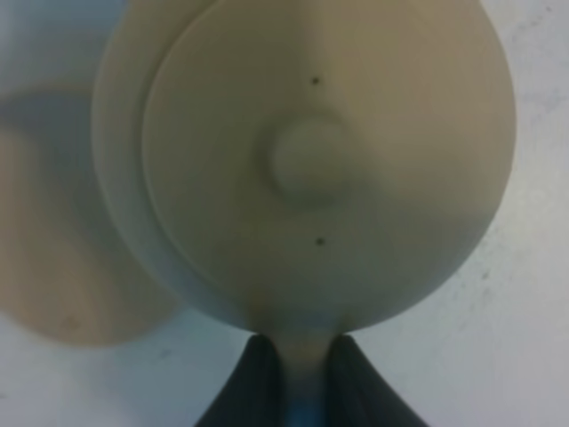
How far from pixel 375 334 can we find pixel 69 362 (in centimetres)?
14.2

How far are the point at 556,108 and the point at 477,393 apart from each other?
0.390 ft

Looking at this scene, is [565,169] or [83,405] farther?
[83,405]

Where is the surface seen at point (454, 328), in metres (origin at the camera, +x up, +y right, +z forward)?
(-0.047, 0.069, 0.220)

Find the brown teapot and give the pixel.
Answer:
(329, 170)

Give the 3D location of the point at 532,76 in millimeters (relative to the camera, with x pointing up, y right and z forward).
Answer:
(46, 85, 186)

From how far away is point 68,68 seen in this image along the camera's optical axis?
209 mm

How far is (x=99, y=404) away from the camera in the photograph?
260 mm

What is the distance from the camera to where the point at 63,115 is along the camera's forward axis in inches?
8.14

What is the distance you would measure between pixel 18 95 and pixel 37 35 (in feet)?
0.080

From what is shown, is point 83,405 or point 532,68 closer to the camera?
point 532,68

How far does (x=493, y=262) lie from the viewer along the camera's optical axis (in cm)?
20.8

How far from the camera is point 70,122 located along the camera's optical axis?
0.207 meters

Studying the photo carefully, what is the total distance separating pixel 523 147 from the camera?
0.193m

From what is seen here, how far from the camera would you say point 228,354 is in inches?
9.34

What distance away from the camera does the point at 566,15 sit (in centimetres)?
17.9
